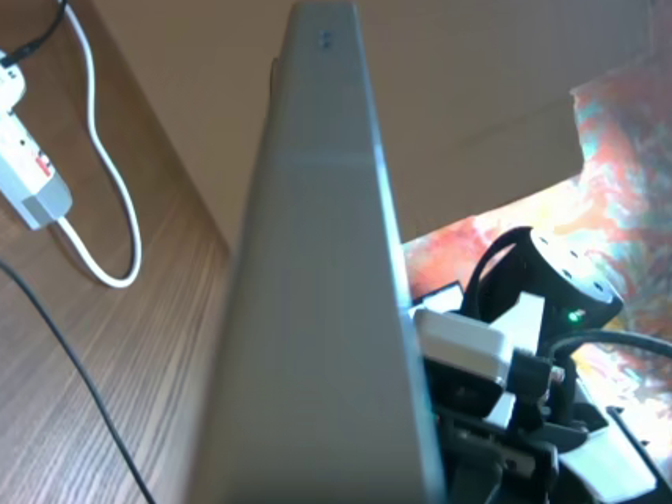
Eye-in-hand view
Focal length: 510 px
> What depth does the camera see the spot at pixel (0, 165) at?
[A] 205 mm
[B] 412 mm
B
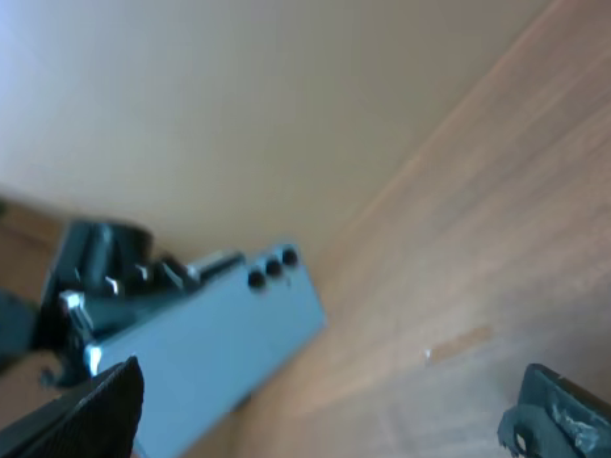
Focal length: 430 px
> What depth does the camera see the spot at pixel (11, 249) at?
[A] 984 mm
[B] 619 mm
A
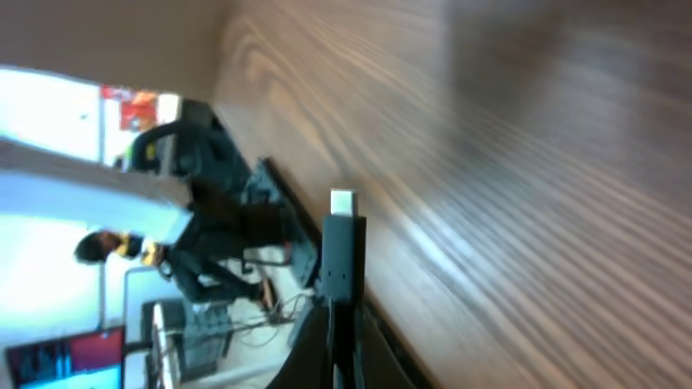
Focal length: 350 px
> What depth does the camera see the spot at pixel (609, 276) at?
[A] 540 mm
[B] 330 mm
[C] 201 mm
C
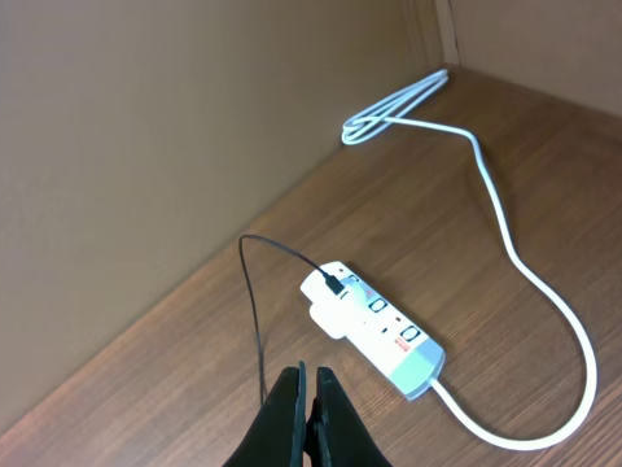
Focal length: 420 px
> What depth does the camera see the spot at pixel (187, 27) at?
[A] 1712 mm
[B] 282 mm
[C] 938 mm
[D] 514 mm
D
